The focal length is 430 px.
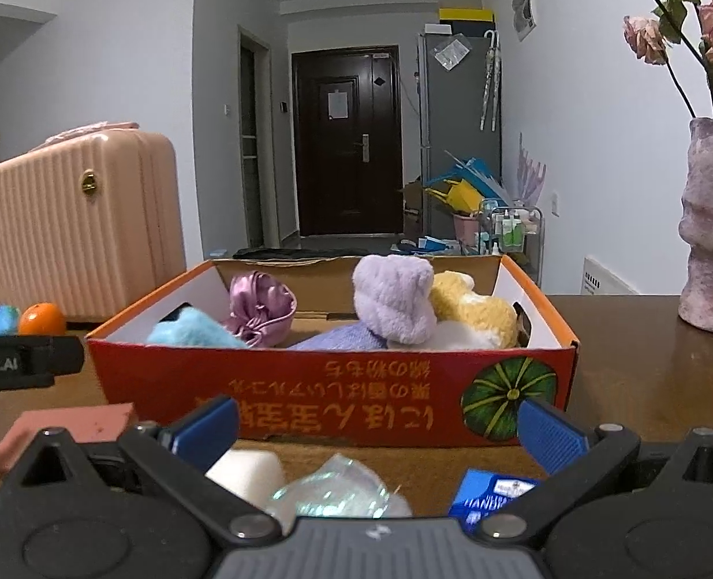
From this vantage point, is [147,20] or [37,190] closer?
[37,190]

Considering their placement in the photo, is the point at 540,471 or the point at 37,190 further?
the point at 37,190

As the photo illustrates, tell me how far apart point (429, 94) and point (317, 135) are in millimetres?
2176

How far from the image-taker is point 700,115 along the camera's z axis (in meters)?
0.609

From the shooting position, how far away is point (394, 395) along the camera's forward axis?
245 mm

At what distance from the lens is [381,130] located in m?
4.535

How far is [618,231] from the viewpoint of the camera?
1.083 metres

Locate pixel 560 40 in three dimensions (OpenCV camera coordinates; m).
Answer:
(0.800, -1.011, 1.371)

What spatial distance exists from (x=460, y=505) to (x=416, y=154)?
4719mm

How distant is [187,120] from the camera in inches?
98.50

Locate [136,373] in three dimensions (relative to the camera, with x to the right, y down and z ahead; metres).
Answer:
(-0.152, 0.057, 0.266)

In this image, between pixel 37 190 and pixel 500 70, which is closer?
pixel 37 190

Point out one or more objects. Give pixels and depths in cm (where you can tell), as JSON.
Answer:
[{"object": "lilac towel roll", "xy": [392, 298], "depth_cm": 28.1}, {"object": "white sponge", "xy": [245, 474], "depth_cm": 16.5}, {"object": "pink sponge", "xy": [70, 423]}, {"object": "blue packet", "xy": [491, 497], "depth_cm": 17.8}, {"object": "light blue cloth", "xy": [191, 329], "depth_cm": 25.5}, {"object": "orange", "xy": [41, 318], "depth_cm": 40.1}]

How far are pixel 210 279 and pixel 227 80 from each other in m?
3.100

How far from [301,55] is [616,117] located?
4.194m

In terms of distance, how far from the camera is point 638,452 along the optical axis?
2.91 inches

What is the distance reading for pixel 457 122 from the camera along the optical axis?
9.034 ft

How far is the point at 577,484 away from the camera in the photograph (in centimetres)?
6.4
